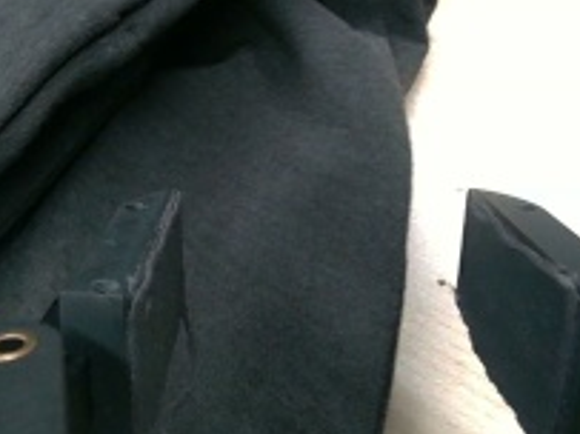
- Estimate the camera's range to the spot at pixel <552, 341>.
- Close to 7.4 cm.
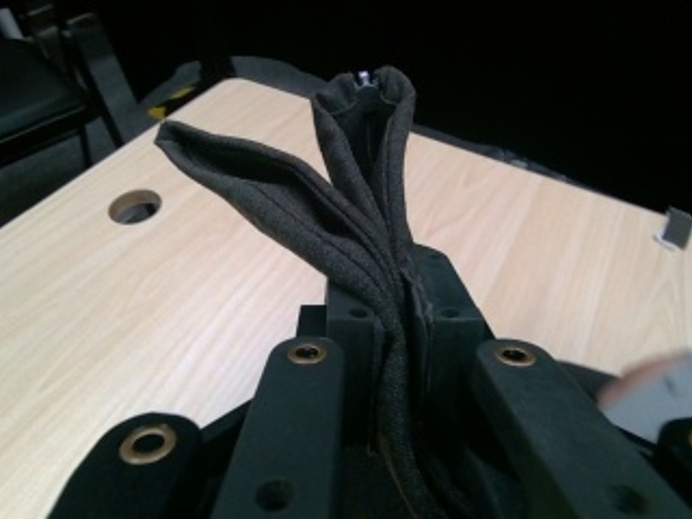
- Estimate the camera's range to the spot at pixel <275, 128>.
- Close to 53.6 cm.
